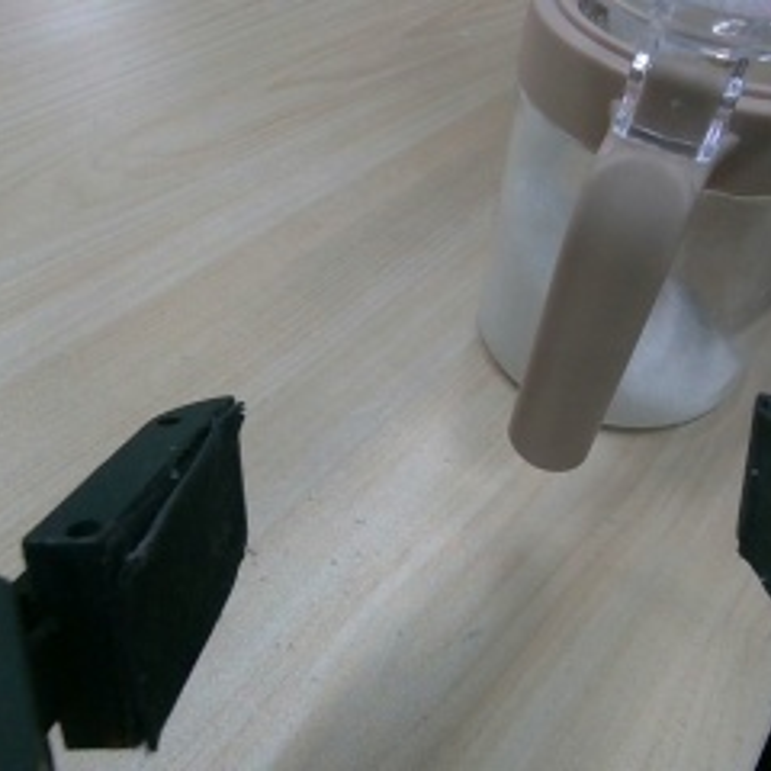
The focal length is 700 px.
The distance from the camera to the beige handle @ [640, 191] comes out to 11 centimeters.
